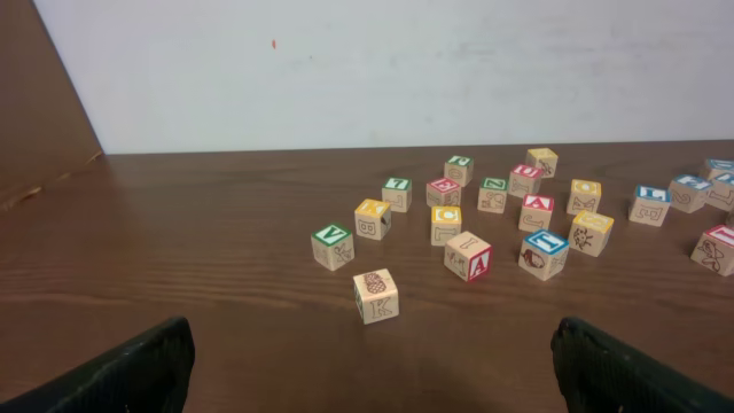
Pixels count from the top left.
Pixel column 673, row 40 has a depth from the camera of 51.1 cm.
The photo places pixel column 372, row 376 at a depth of 26.7 cm.
The estimated depth of pixel column 165, row 138 from the camera is 64.6 cm.
Between pixel column 301, row 30 and pixel column 21, row 248, the one that lies farther from the camera is pixel column 301, row 30.
Measured point to point, pixel column 21, row 248 and pixel column 165, row 138 are 27.7 cm apart.
